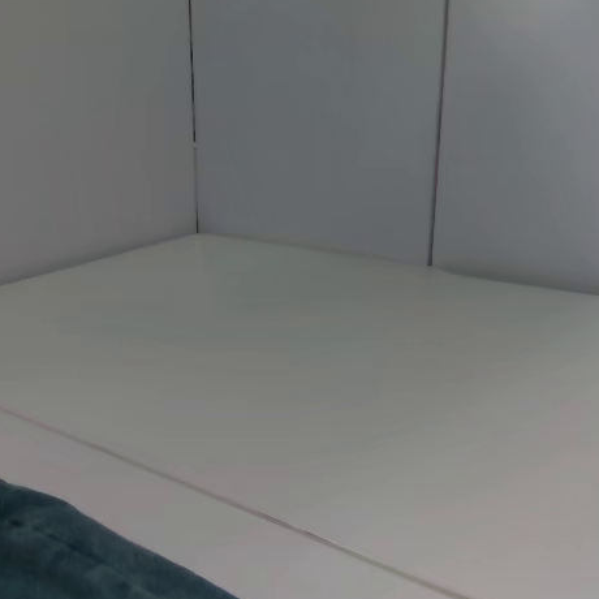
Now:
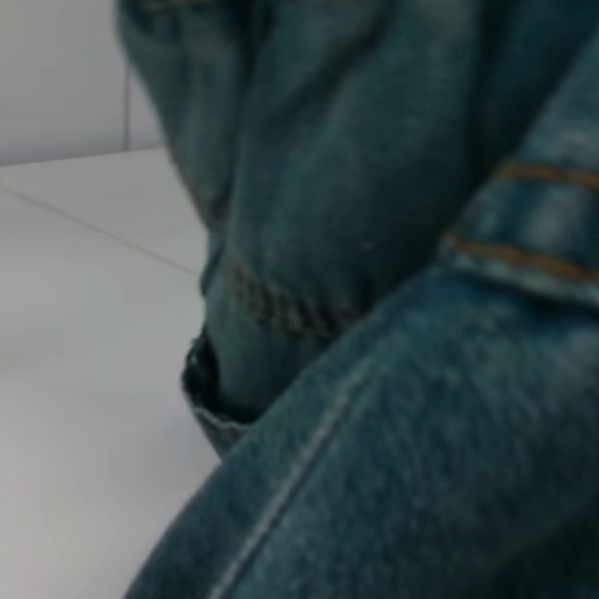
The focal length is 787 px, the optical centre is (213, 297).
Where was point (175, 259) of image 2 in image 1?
out of view
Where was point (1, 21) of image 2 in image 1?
out of view
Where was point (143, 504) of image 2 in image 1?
out of view
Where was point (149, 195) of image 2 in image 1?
out of view
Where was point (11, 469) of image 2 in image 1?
out of view
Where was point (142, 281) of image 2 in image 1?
out of view
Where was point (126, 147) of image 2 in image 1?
out of view
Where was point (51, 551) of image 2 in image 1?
out of view
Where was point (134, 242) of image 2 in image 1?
out of view
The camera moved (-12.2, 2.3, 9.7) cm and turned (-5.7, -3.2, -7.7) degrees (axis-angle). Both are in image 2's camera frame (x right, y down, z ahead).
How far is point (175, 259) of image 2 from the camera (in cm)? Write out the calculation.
Same point in image 1: out of view, so can't triangulate
Estimated depth ≈ 55.7 cm
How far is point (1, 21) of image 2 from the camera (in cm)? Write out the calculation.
Same point in image 1: out of view, so can't triangulate
Estimated depth ≈ 72.3 cm
